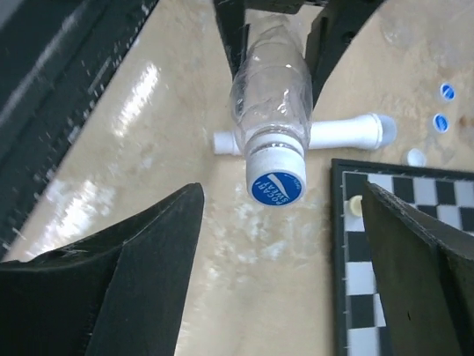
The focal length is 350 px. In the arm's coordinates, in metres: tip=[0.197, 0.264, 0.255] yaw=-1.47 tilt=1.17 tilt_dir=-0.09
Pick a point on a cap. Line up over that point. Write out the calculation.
Cap: pixel (276, 177)
Spot straight below the gripper: (265, 196)
Offset right in the picture ≈ 0.003 m
Offset up in the picture ≈ 0.008 m
Picture right, in the arm's axes = (cos(yaw), sin(yaw)) = (cos(-1.47), sin(-1.47)) = (0.101, -0.995)
Picture up, in the arm's axes = (-sin(yaw), cos(yaw)) = (0.995, 0.101)
Move = offset right × picture right + offset up × picture up = 0.003 × (0.101, -0.995) + 0.008 × (0.995, 0.101) = (0.008, -0.002) m
New position = tip + move = (0.197, 0.264) + (0.008, -0.002) = (0.205, 0.262) m
Distance to move = √(0.008² + (-0.002)²) = 0.008 m
Lined up before moving (within 0.02 m)? 0.008 < 0.02, so yes
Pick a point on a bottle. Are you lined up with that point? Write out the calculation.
Bottle: pixel (271, 91)
Spot straight below the gripper: (265, 196)
Offset right in the picture ≈ 0.007 m
Offset up in the picture ≈ 0.061 m
Picture right, in the arm's axes = (cos(yaw), sin(yaw)) = (cos(-1.47), sin(-1.47)) = (0.101, -0.995)
Picture up, in the arm's axes = (-sin(yaw), cos(yaw)) = (0.995, 0.101)
Move = offset right × picture right + offset up × picture up = 0.007 × (0.101, -0.995) + 0.061 × (0.995, 0.101) = (0.061, -0.001) m
New position = tip + move = (0.197, 0.264) + (0.061, -0.001) = (0.258, 0.263) m
Distance to move = √(0.061² + (-0.001)²) = 0.061 m
Lined up (within 0.02 m)? 0.061 ≥ 0.02, so no
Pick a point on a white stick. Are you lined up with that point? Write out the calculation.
White stick: pixel (368, 131)
Spot straight below the gripper: (265, 196)
Offset right in the picture ≈ 0.199 m
Offset up in the picture ≈ 0.108 m
Picture right, in the arm's axes = (cos(yaw), sin(yaw)) = (cos(-1.47), sin(-1.47)) = (0.101, -0.995)
Picture up, in the arm's axes = (-sin(yaw), cos(yaw)) = (0.995, 0.101)
Move = offset right × picture right + offset up × picture up = 0.199 × (0.101, -0.995) + 0.108 × (0.995, 0.101) = (0.128, -0.187) m
New position = tip + move = (0.197, 0.264) + (0.128, -0.187) = (0.325, 0.077) m
Distance to move = √(0.128² + (-0.187)²) = 0.227 m
Lined up (within 0.02 m)? 0.227 ≥ 0.02, so no
